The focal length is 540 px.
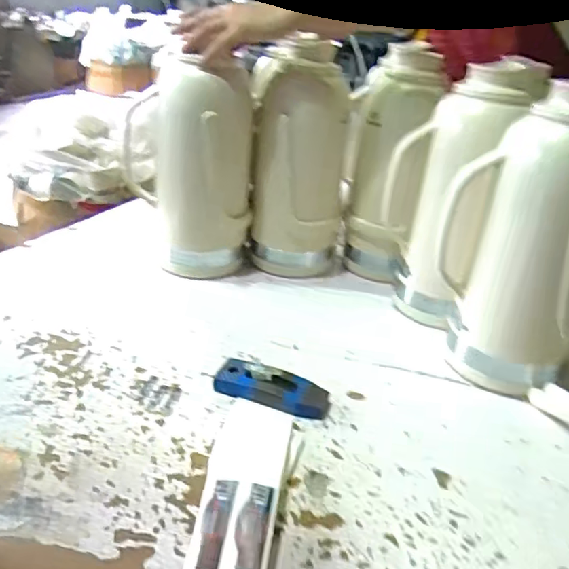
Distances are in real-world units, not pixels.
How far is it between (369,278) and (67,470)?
0.605 metres

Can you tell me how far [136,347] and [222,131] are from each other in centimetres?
33.9

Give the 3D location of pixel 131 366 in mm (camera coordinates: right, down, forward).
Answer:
(-195, 104, 687)

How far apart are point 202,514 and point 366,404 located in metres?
0.253

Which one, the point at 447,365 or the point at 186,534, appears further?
the point at 447,365

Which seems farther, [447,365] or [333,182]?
[333,182]

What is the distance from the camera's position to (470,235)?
2.211 ft

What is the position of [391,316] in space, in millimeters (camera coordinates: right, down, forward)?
(169, 51, 850)

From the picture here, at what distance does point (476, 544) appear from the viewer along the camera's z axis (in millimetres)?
497

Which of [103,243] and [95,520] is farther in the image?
[103,243]

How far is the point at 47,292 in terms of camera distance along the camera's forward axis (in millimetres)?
819

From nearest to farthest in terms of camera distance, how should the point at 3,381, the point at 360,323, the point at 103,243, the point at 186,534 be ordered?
the point at 186,534 < the point at 3,381 < the point at 360,323 < the point at 103,243

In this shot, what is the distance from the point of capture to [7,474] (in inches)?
20.33

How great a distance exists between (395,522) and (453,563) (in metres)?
0.060

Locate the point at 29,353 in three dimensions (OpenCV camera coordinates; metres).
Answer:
(-0.323, 0.087, 0.684)

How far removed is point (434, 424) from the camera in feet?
2.075

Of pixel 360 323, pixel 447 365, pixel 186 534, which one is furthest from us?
pixel 360 323

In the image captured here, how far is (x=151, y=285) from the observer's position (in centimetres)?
87.8

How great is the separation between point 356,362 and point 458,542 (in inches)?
11.14

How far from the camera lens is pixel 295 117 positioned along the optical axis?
2.644 feet

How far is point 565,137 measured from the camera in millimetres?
593

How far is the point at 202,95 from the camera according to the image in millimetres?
766

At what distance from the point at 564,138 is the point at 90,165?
1.334 metres
